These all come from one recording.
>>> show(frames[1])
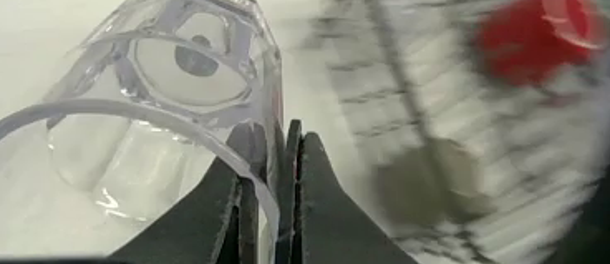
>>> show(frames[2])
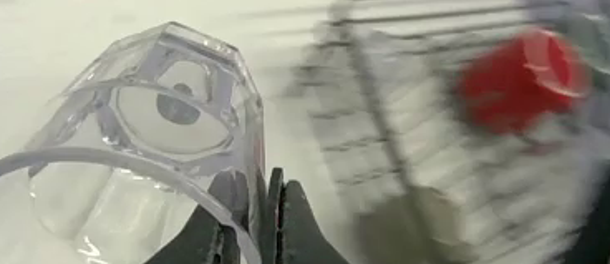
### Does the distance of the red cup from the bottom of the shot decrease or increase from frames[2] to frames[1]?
increase

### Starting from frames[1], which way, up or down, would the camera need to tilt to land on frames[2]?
up

